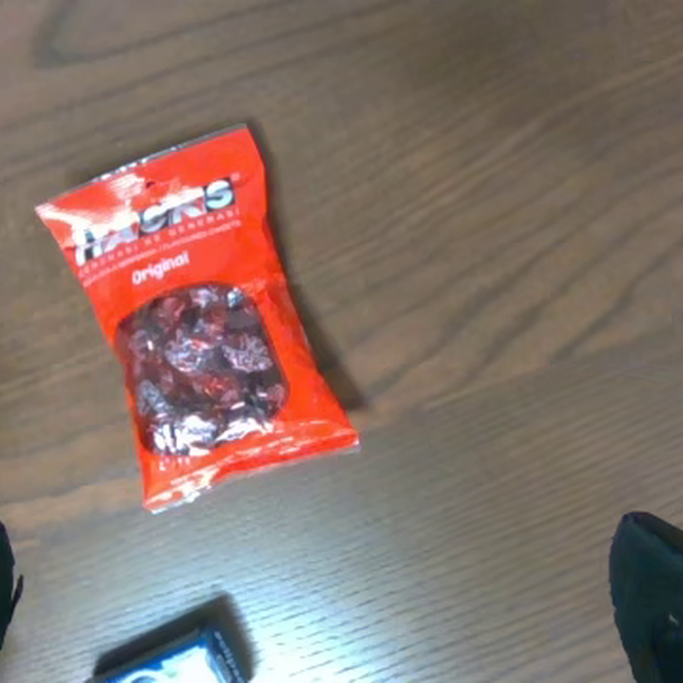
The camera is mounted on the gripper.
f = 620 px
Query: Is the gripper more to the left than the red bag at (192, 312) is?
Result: no
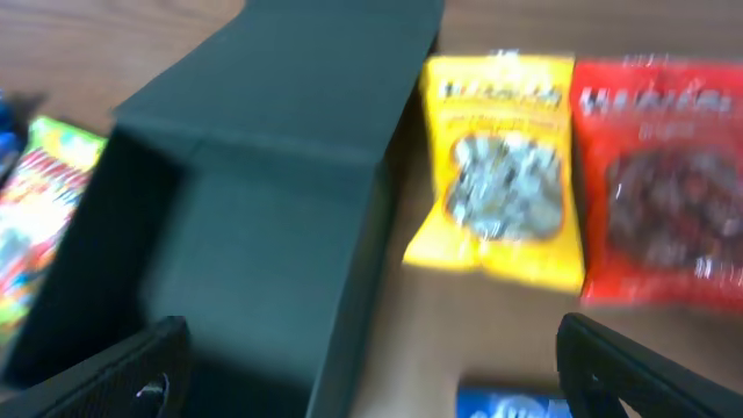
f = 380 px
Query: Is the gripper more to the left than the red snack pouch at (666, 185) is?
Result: yes
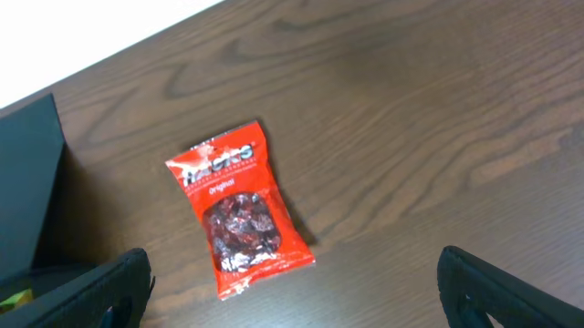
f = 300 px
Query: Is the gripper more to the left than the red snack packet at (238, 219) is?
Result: no
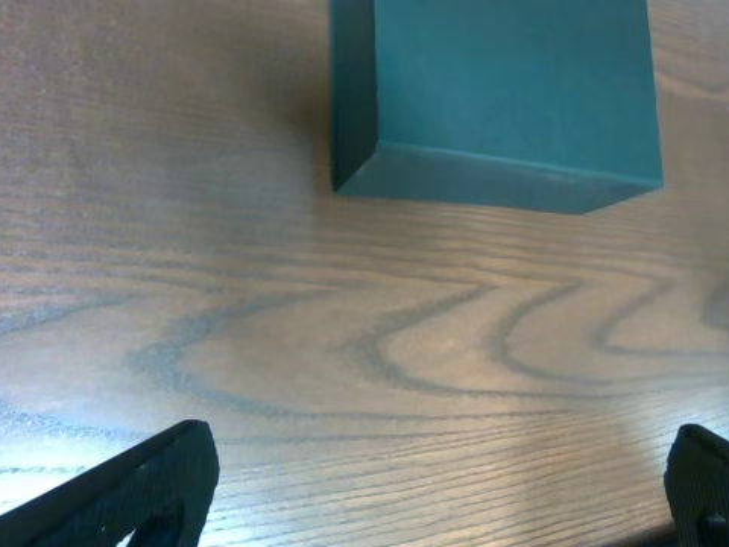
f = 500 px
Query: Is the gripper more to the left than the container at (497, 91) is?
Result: yes
